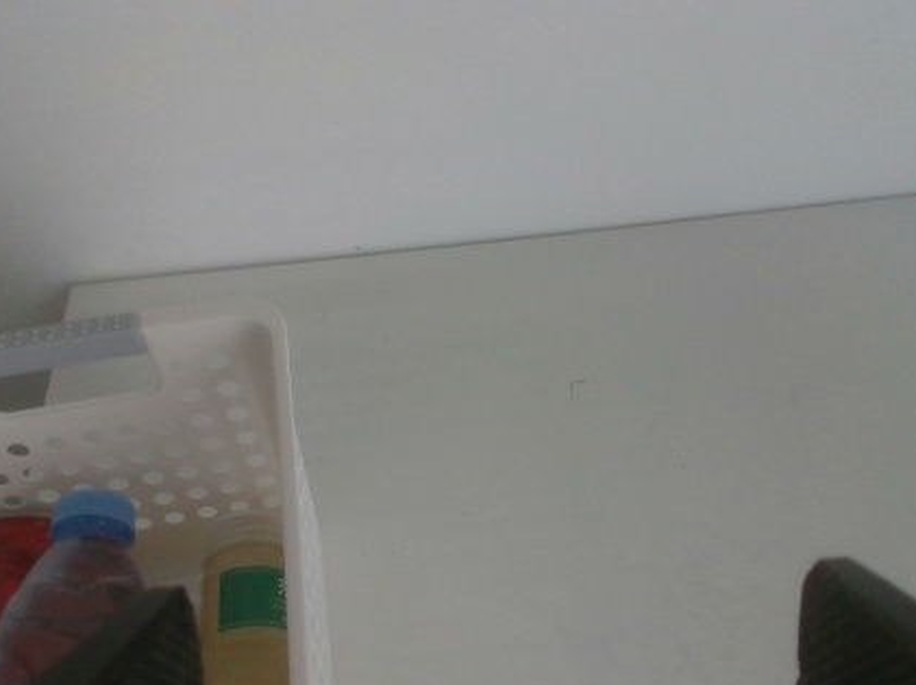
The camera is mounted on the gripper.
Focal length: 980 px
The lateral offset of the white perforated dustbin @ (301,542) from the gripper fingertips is 6 cm left.
